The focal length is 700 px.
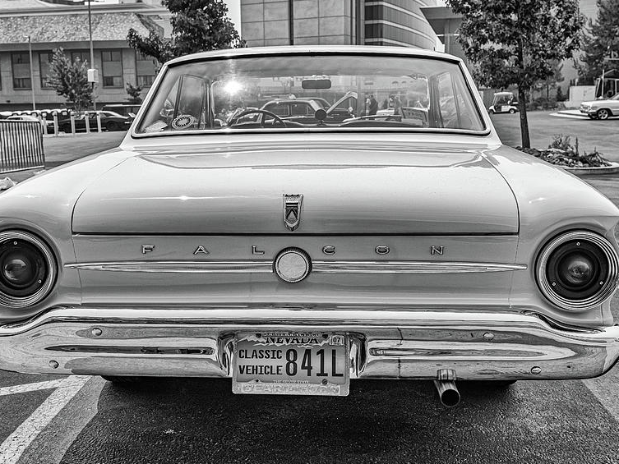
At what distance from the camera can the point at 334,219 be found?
2463mm

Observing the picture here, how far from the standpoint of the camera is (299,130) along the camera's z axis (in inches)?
144

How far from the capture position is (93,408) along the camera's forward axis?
350 cm

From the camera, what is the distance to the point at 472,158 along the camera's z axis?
309 cm

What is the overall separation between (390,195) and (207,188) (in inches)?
26.3

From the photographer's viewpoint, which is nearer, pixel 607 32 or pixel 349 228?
pixel 349 228

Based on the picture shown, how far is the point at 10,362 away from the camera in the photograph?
8.58ft

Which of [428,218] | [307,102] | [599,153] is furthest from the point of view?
[599,153]

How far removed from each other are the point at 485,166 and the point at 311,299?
3.16 ft

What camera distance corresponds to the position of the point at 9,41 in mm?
71550

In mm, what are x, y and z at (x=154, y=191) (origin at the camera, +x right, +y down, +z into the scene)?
(-572, -149, 2598)

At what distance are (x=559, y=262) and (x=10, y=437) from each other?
249 cm

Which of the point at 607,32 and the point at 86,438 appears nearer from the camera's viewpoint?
the point at 86,438

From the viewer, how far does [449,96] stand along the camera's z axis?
3963 millimetres

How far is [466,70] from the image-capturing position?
4.01 m

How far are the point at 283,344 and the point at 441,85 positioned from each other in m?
2.07

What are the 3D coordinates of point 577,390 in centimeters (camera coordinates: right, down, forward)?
(143, 85, 377)

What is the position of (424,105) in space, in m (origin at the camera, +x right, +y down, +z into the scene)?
(0.66, -0.73, 4.03)

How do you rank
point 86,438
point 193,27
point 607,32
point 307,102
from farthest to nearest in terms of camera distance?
point 607,32
point 193,27
point 307,102
point 86,438

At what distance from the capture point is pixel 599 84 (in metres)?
54.1

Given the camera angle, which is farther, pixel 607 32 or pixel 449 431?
pixel 607 32

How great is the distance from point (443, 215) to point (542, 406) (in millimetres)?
1585

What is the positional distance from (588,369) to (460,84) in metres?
1.90
